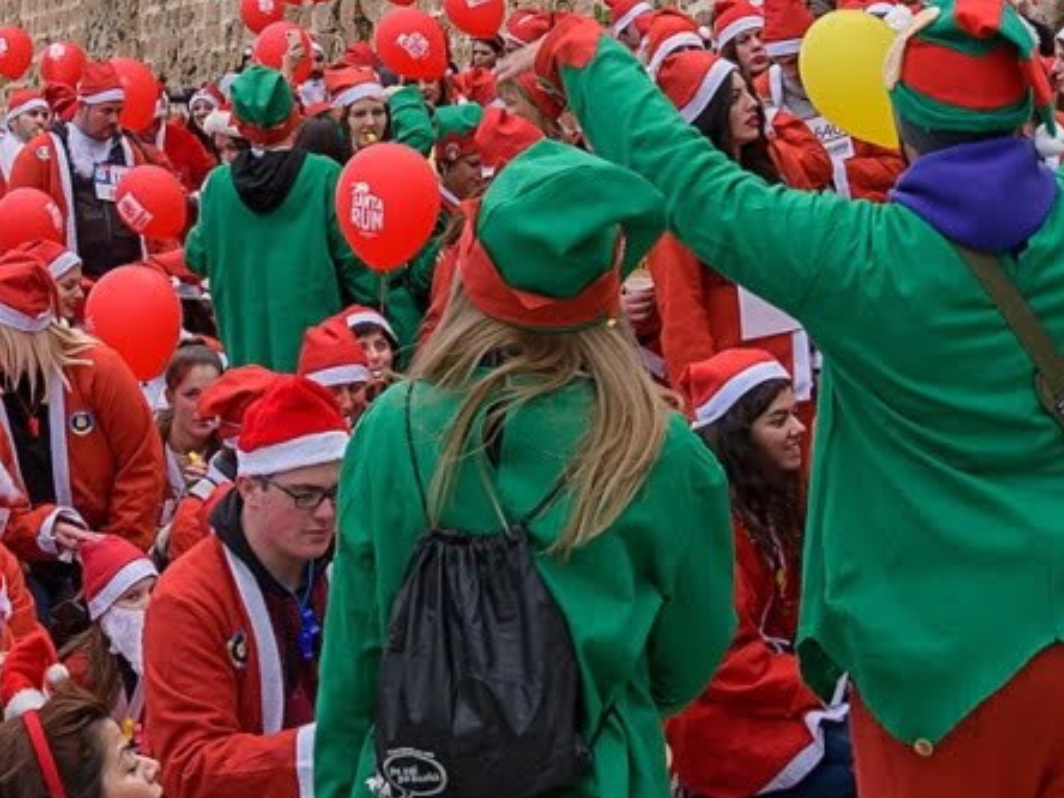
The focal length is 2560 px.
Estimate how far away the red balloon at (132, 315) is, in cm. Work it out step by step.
Edges: (138, 263), (138, 381)
Physical span ≈ 30.4 cm
Span in the image = 381 - 263 = 118 px
Depth = focal length · physical span / span in the image = 2560 · 30.4 / 118 = 659.5 cm
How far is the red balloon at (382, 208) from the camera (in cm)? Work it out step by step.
Edges: (386, 142), (386, 272)
Physical span ≈ 36.0 cm
Span in the image = 272 - 142 = 130 px
Depth = focal length · physical span / span in the image = 2560 · 36.0 / 130 = 708.9 cm
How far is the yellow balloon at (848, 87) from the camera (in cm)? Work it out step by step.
Edges: (860, 9), (861, 142)
Physical span ≈ 28.6 cm
Span in the image = √((861 - 860)² + (142 - 9)²) = 133 px
Depth = focal length · physical span / span in the image = 2560 · 28.6 / 133 = 550.5 cm
